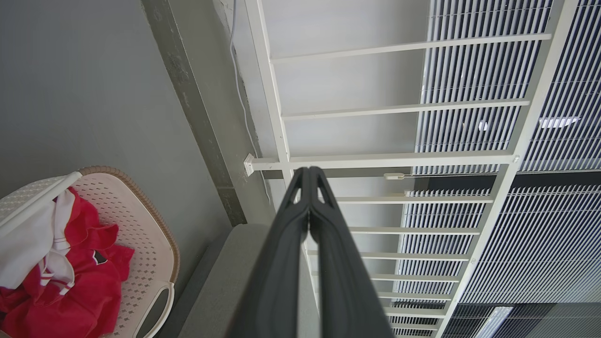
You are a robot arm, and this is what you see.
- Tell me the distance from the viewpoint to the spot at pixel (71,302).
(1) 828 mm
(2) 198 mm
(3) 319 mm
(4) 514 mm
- 3
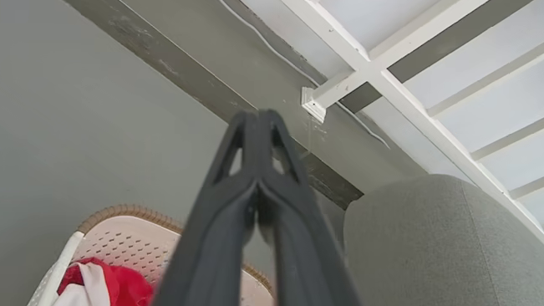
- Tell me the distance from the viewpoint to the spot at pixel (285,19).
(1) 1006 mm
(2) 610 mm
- 1
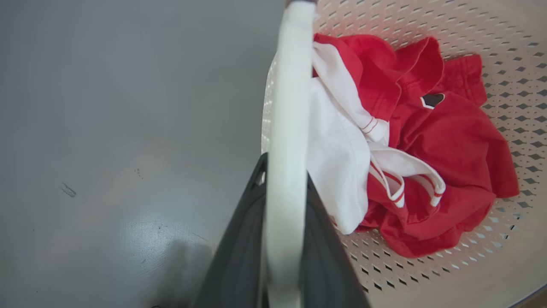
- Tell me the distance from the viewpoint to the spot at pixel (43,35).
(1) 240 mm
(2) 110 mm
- 1
